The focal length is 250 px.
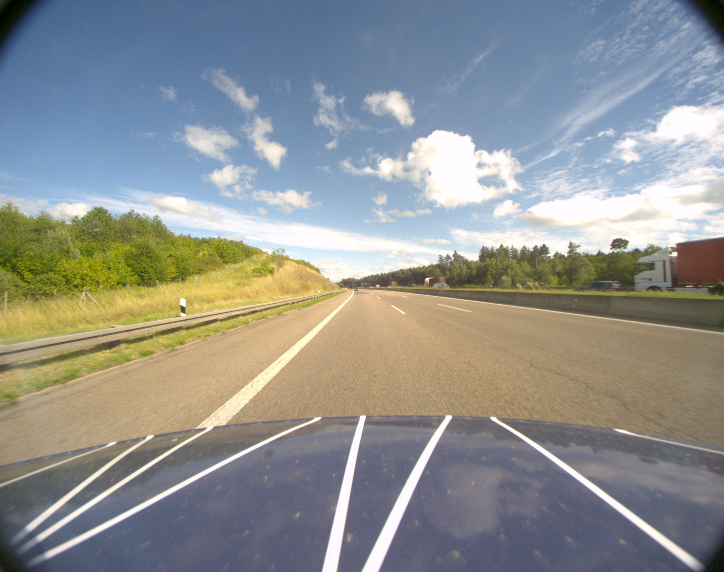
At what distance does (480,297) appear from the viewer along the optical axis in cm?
2298

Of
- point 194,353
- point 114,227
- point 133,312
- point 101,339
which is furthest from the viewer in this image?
point 114,227

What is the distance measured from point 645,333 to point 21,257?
36823mm

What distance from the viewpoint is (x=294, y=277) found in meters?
47.4

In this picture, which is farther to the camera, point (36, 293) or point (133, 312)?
point (36, 293)

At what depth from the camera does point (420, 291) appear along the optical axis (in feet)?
151

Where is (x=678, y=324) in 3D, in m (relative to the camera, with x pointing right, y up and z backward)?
(10.48, -1.20, -8.47)

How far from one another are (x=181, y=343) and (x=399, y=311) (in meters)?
11.0

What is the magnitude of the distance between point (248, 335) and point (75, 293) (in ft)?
63.3

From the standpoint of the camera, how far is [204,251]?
151 feet

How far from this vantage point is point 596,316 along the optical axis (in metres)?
11.0

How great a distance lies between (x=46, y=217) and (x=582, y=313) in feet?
196

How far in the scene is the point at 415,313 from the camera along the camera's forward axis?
1442 centimetres

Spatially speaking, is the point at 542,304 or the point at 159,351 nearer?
the point at 159,351

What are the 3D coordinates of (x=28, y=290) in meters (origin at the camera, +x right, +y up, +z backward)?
(-21.12, -0.12, -16.04)

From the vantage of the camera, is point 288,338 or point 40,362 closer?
point 40,362

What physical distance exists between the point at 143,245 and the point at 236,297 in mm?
14701

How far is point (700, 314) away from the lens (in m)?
8.04

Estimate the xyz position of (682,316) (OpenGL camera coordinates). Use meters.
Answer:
(10.65, -0.92, -8.49)

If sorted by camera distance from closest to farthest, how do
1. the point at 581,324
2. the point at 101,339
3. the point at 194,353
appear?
the point at 101,339 < the point at 194,353 < the point at 581,324

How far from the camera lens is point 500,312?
13388 millimetres

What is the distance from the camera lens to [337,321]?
474 inches

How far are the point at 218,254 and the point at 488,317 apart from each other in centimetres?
5044
